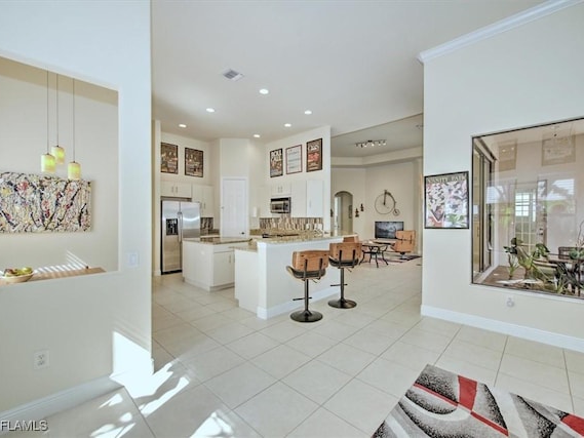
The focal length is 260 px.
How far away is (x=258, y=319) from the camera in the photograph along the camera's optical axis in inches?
141

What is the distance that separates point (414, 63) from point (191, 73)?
3291 millimetres

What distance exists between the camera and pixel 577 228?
128 inches

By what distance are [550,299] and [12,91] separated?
6673 millimetres

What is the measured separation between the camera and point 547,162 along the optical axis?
11.7 feet

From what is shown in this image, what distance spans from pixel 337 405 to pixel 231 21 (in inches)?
152

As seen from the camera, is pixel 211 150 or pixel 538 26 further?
pixel 211 150

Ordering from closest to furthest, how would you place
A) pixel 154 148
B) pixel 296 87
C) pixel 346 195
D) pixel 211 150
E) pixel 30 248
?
pixel 30 248 < pixel 296 87 < pixel 154 148 < pixel 211 150 < pixel 346 195

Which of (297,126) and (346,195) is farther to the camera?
(346,195)

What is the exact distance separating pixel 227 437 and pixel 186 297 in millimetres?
3217

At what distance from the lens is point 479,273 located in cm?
333

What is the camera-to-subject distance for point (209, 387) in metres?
2.19

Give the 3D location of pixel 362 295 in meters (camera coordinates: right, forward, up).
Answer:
(1.28, 4.56, -1.37)

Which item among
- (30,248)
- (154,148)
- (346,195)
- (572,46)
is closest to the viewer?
(572,46)

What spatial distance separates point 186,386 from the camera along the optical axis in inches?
87.0

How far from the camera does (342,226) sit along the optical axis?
11.7 meters

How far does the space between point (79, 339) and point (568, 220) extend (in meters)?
5.66

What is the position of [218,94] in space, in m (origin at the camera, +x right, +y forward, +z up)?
(-1.29, 4.69, 2.21)

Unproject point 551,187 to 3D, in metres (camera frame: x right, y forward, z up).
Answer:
(3.92, 3.71, 0.48)

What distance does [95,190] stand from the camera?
12.7 ft

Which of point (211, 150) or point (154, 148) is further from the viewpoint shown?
point (211, 150)

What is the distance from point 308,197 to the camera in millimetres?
6361

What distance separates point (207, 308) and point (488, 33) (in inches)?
206
